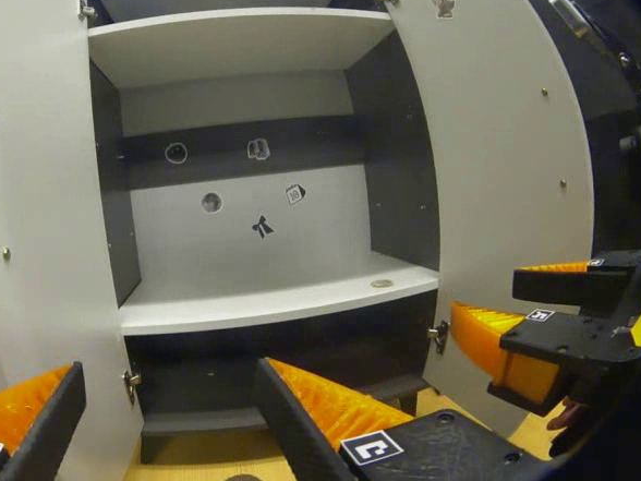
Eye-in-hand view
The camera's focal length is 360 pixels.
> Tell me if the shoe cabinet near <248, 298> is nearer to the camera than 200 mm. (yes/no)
no
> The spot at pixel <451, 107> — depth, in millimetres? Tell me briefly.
From the lens, the spot at pixel <451, 107> is about 387 mm away.
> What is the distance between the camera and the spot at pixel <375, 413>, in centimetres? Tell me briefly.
The camera sees the spot at pixel <375, 413> at a depth of 11 cm.
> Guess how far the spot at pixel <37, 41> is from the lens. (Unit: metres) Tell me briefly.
Seen from the camera, the spot at pixel <37, 41> lies at a depth of 0.17 m.
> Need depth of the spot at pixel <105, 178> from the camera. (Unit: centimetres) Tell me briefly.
The distance between the lens and the spot at pixel <105, 178> is 37 cm.
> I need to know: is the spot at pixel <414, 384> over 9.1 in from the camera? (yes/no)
yes
